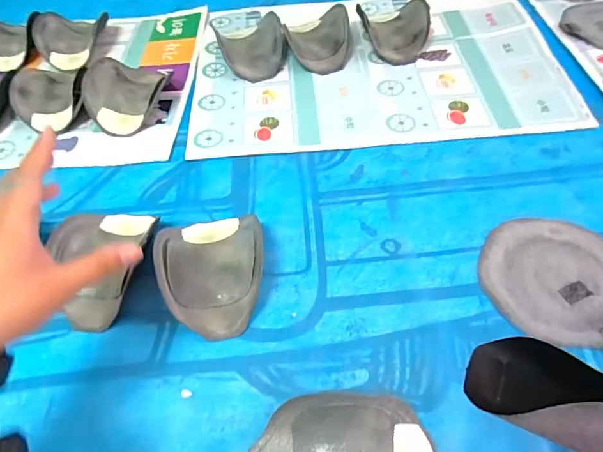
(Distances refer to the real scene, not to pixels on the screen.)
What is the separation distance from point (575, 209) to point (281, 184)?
342 mm

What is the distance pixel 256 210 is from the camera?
519 millimetres

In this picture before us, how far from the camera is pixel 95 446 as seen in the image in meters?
0.35

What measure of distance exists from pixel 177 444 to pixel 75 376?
0.13 meters

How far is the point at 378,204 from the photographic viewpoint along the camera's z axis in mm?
513

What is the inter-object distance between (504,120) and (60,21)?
2.555 feet

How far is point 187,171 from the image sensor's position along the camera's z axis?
57.0 cm

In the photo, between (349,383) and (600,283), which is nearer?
(349,383)

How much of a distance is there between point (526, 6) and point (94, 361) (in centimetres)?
87.6

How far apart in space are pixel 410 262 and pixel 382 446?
7.66 inches

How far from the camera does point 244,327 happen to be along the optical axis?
41.5 cm

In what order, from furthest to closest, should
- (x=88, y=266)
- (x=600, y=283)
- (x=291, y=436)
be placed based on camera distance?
1. (x=600, y=283)
2. (x=291, y=436)
3. (x=88, y=266)

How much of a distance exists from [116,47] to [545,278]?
0.78 m

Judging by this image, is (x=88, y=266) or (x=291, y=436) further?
(x=291, y=436)

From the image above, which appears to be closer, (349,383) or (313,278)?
(349,383)

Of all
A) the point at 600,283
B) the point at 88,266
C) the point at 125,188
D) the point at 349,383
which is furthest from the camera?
the point at 125,188

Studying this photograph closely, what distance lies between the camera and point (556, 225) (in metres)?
0.48

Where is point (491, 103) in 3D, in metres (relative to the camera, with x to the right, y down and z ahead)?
(0.267, -0.169, 0.624)

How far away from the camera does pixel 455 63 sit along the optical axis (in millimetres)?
689

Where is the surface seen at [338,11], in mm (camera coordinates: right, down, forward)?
(59, -346, 733)

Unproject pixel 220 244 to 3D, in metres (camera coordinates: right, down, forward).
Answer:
(-0.090, 0.022, 0.473)

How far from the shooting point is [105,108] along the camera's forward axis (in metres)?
0.64

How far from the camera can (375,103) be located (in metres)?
0.64
